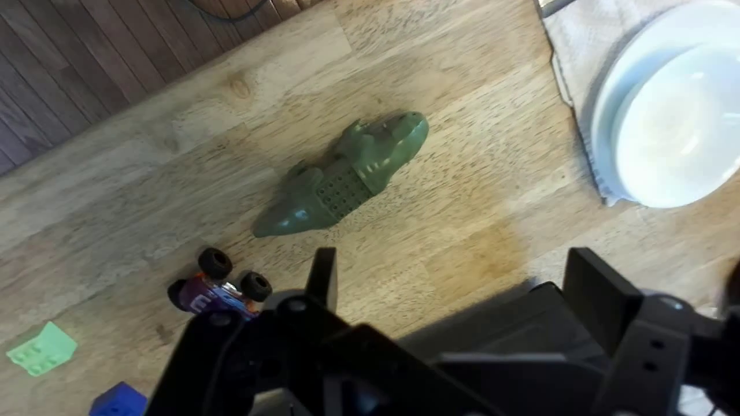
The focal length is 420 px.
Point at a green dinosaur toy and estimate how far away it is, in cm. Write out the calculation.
Location: (378, 146)
Endpoints: (258, 237), (423, 115)
Span in the image = sqrt((423 - 258)**2 + (237 - 115)**2) = 205 px
Actual span ~ 15.8 cm
Depth = focal length * actual span / span in the image = 420 * 15.8 / 205 = 32.4 cm
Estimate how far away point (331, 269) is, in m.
0.139
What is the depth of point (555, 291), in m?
0.428
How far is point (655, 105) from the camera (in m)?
0.347
